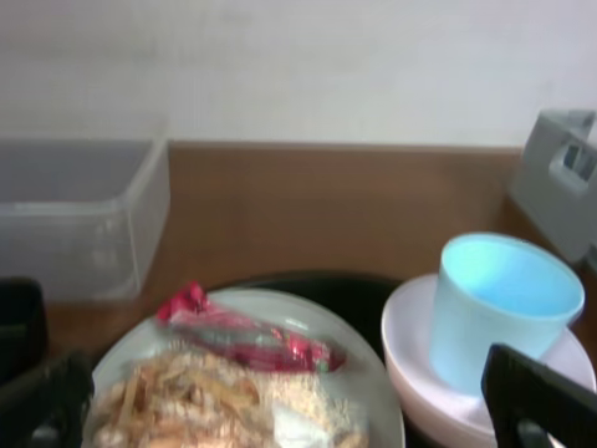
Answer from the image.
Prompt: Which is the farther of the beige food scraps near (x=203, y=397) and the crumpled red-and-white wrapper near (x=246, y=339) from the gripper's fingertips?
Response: crumpled red-and-white wrapper

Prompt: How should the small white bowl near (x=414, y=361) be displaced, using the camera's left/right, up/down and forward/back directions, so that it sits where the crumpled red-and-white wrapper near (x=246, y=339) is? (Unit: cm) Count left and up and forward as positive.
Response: (11.2, 1.6, -0.2)

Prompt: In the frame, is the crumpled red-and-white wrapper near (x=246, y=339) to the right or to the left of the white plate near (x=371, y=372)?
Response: left

